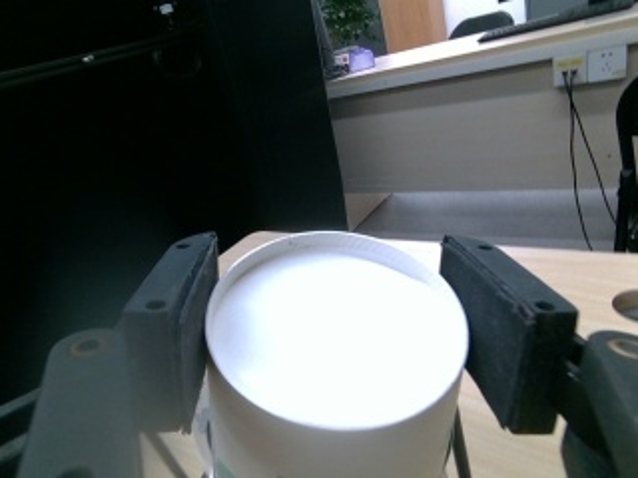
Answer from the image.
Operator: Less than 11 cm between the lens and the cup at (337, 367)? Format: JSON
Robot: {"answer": true}
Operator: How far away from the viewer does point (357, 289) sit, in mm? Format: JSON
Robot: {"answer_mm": 93}
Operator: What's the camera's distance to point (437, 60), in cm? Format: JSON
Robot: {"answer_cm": 143.8}
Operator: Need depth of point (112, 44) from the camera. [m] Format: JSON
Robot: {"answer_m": 1.214}
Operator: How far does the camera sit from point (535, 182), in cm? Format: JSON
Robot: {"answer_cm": 147.2}
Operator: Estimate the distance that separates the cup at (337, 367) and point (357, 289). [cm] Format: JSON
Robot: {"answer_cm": 2.0}
